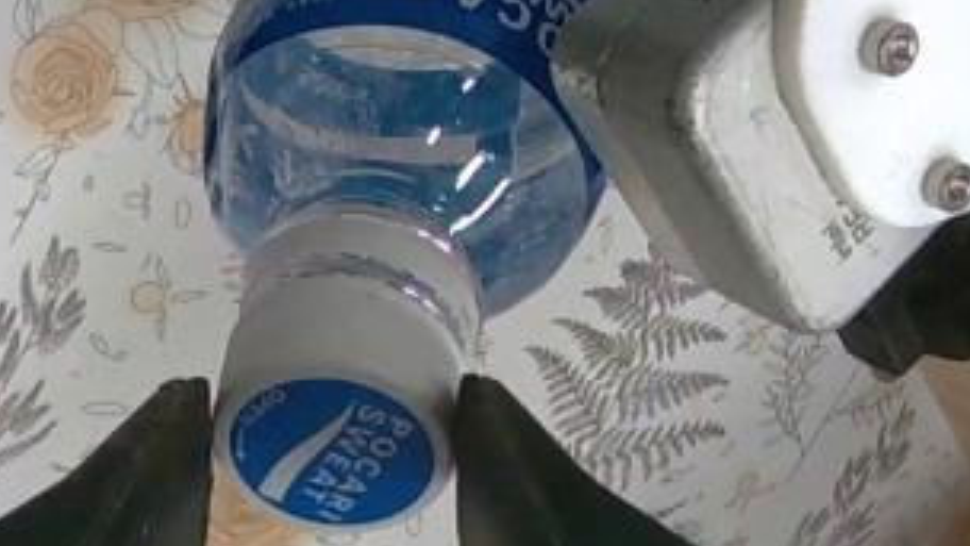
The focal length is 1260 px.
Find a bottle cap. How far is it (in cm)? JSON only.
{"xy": [352, 340], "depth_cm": 13.7}
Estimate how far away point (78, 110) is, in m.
0.326
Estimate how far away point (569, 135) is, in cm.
16.9
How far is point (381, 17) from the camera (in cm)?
17.1
